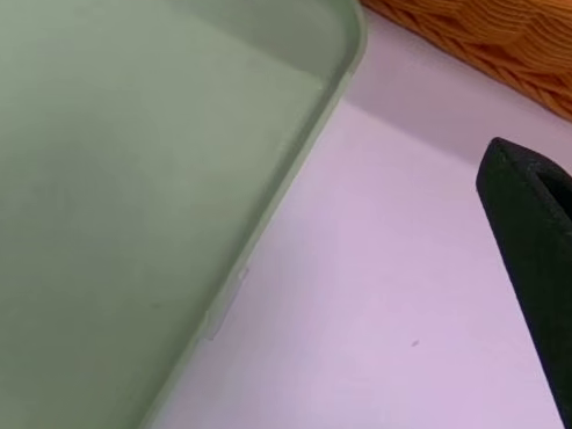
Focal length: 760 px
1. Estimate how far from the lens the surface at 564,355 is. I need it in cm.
10.4 centimeters
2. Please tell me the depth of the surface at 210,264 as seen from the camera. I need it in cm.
27.2 centimeters
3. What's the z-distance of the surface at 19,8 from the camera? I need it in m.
0.293 meters
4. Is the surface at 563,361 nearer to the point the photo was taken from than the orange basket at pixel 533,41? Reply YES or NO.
YES
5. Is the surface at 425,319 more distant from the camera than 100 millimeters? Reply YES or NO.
YES
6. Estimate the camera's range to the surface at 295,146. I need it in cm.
29.5 centimeters
